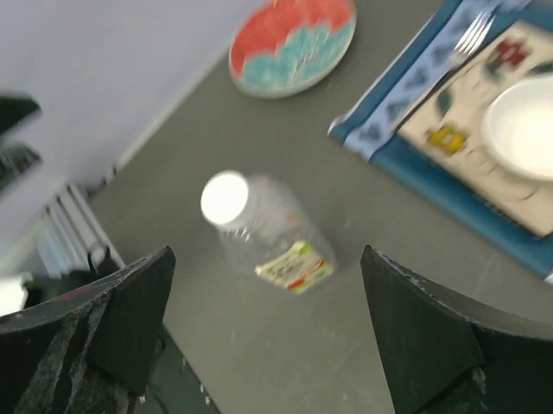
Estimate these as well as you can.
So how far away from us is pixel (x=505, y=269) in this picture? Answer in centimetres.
36.5 cm

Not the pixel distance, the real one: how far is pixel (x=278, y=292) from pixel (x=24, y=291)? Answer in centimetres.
30.1 cm

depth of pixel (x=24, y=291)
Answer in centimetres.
38.7 cm

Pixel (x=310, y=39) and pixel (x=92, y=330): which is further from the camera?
pixel (x=310, y=39)

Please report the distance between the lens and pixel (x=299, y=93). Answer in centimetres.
54.3 cm

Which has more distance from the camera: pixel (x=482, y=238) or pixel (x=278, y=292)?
pixel (x=278, y=292)

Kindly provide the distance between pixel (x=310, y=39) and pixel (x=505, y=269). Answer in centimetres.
44.6 cm

